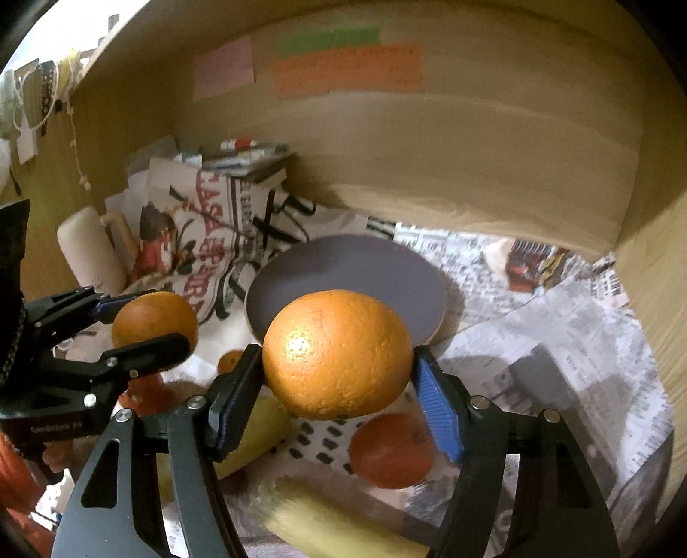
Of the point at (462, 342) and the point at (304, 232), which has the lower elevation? It's the point at (462, 342).
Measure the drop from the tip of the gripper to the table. The tips are 0.074 metres up.
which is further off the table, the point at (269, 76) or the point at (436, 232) The point at (269, 76) is higher.
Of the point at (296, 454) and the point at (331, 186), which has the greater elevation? It's the point at (331, 186).
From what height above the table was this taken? The camera is at 0.182 metres.
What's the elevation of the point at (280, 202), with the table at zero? It's 0.073 metres up.
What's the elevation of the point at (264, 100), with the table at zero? It's 0.211 metres up.
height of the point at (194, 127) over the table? Its height is 0.197 metres.
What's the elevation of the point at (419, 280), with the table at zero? It's 0.016 metres up.
